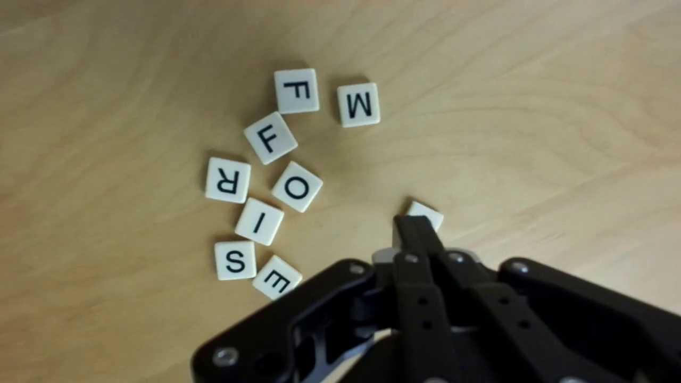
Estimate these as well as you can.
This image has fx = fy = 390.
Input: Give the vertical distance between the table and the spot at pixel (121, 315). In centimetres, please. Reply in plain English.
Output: Its height is 0.0 centimeters.
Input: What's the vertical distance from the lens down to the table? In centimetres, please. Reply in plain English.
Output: It's 18.9 centimeters up.
